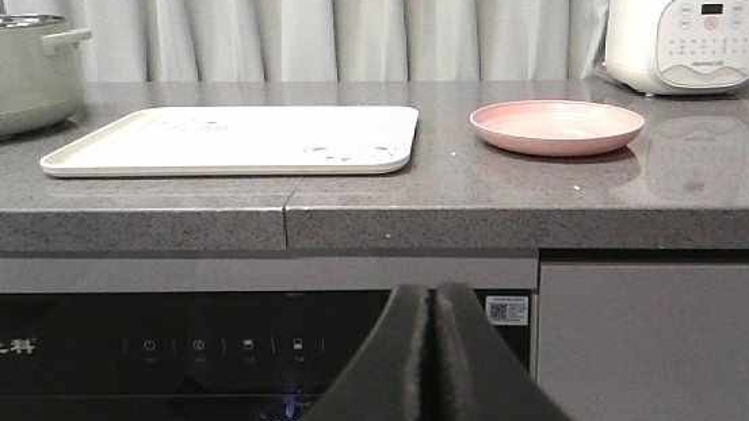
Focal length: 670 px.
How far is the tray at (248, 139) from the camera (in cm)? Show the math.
Real size ≈ 37.3 cm
Edges: (72, 142), (412, 138)
Apparent size = sqrt((412 - 72)^2 + (142 - 138)^2) = 340 px
Distance = focal length * real size / apparent size = 670 * 37.3 / 340 = 73.5 cm
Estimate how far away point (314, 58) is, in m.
1.182
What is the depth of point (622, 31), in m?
1.023
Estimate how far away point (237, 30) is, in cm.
116.8
